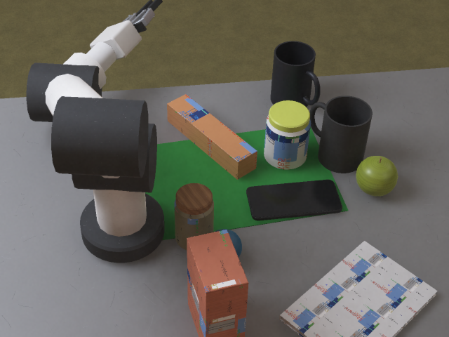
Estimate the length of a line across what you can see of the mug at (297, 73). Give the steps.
Actual size ≈ 8.4 cm
Endpoints: (272, 71), (315, 75)
Apparent size = √((315 - 272)² + (75 - 71)²) = 43 px
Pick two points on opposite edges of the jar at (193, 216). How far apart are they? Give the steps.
Actual size ≈ 6.0 cm
Endpoints: (175, 216), (213, 216)
Apparent size = 213 - 175 = 38 px
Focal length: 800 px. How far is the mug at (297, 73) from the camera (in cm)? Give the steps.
Distance from the camera = focal length × actual size / apparent size = 800 × 8.4 / 43 = 156.3 cm
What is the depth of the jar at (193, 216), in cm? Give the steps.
Distance from the camera = focal length × actual size / apparent size = 800 × 6.0 / 38 = 126.3 cm
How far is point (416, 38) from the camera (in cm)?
299.2
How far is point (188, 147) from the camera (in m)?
1.455
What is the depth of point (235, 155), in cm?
137.8
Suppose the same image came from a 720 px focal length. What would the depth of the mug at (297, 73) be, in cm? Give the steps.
Distance from the camera = focal length × actual size / apparent size = 720 × 8.4 / 43 = 140.7 cm
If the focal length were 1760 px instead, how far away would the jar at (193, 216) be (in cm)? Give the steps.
Distance from the camera = focal length × actual size / apparent size = 1760 × 6.0 / 38 = 277.9 cm
